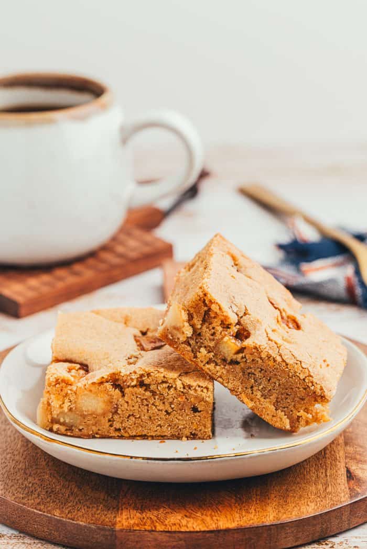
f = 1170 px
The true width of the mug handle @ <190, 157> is 0.043 m.
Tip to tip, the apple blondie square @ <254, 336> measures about 0.074 m.
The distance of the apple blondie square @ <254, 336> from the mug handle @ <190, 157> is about 0.220 m.
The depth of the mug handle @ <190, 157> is 0.620 m.
